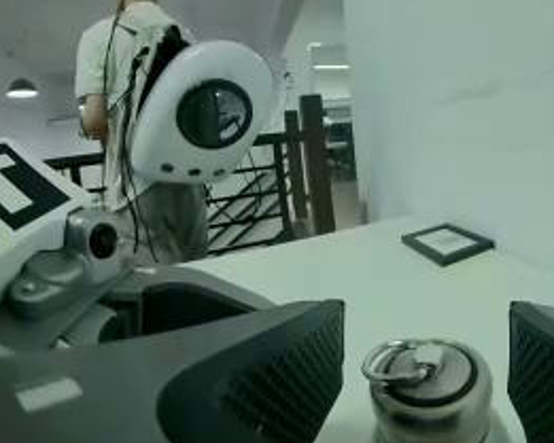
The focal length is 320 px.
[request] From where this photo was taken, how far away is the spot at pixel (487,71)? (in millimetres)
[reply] 389 millimetres
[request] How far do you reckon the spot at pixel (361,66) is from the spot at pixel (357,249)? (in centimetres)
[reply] 63.9 centimetres
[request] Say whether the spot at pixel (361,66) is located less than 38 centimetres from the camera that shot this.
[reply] no
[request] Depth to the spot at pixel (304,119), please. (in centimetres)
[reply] 229.8 centimetres
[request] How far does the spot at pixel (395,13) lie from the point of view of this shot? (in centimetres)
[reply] 65.0 centimetres
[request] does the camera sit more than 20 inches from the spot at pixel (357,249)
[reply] yes
